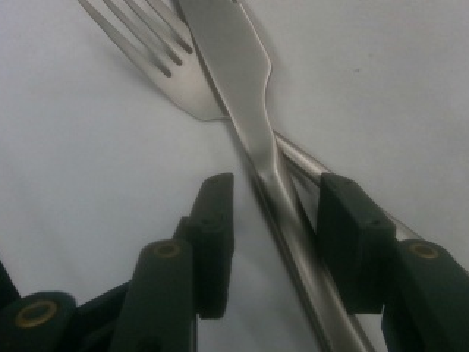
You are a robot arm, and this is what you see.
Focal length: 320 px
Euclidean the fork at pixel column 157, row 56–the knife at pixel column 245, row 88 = 3.7 centimetres
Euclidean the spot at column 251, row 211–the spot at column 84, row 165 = 6.4 centimetres
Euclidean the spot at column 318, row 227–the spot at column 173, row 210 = 5.1 centimetres
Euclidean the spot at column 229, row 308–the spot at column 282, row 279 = 2.1 centimetres
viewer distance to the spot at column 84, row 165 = 12.0 centimetres
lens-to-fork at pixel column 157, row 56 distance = 12.0 centimetres
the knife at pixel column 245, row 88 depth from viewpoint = 11.0 centimetres
